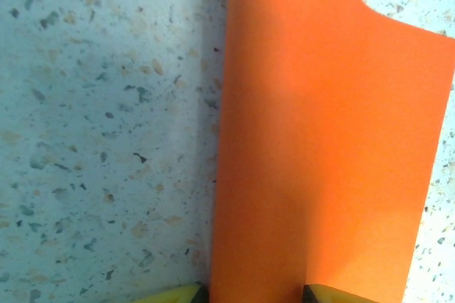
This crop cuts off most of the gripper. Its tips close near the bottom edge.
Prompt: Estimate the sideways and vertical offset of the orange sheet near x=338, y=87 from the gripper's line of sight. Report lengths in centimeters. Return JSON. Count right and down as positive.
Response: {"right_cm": 2.4, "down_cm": -5.8}

